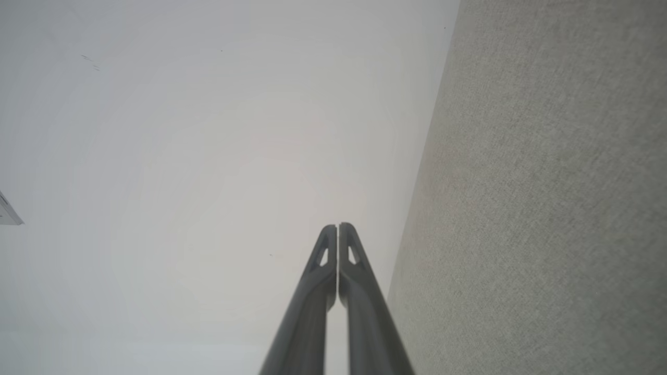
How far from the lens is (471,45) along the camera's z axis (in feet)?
0.864

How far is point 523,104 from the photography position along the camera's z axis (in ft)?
0.587

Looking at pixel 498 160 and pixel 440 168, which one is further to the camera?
pixel 440 168

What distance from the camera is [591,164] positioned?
12.9 cm

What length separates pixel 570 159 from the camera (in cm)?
14.1

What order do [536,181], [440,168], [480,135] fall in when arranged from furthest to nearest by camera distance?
1. [440,168]
2. [480,135]
3. [536,181]

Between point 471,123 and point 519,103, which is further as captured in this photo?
point 471,123

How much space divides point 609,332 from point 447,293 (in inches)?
6.57

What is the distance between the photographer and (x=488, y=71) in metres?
0.228

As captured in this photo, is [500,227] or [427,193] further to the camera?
[427,193]

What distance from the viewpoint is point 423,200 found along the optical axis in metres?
0.374

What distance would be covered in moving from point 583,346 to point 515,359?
6.1cm

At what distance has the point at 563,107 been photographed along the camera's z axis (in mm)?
147

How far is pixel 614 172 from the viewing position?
11.8cm

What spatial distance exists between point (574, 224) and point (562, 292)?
4.0cm

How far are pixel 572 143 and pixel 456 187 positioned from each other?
135 millimetres

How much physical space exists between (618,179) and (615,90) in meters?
0.043

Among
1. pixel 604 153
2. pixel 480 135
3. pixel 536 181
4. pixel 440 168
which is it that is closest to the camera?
pixel 604 153

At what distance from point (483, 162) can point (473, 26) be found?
0.491 ft

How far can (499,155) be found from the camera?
0.203 meters

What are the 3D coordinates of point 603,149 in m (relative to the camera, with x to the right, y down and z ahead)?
(0.135, -0.019, 0.124)

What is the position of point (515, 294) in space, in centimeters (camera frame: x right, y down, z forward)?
(12.9, 7.6, 17.9)

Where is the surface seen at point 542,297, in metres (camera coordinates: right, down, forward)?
(0.131, 0.069, 0.156)
